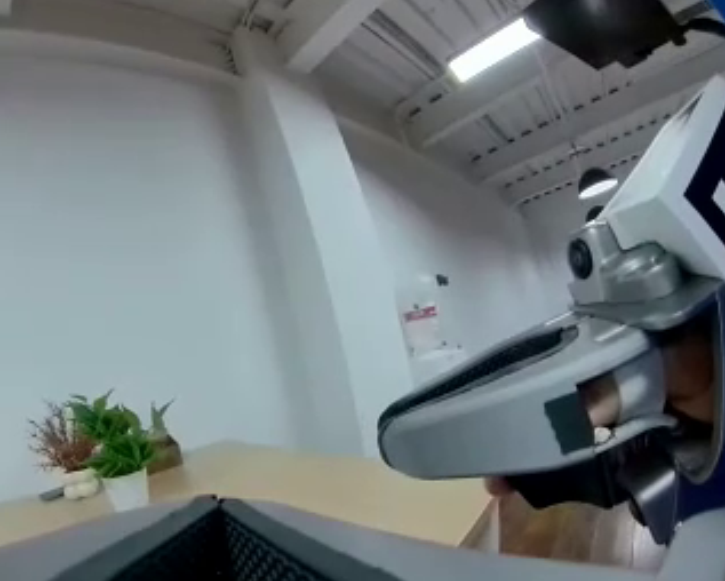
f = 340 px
**Question:** Tell me the distance between the point at x=49, y=410 and the point at x=69, y=170.
a: 433 mm
b: 932 mm
**Answer:** b

**Question:** the depth at the point at x=476, y=85?
a: 3419 mm
b: 6949 mm
c: 14124 mm
d: 1682 mm
**Answer:** a

**Question:** Give me the range from the camera to the point at x=392, y=142.
a: 6268 mm
b: 1635 mm
c: 3202 mm
**Answer:** c

**Question:** how far away is the point at x=49, y=410 from the camera in this shot
a: 388 mm
b: 1314 mm
c: 211 mm
d: 714 mm
**Answer:** d

**Question:** Is the point at x=168, y=145 less than 1000 mm out from the lens?
a: Yes
b: No
**Answer:** b

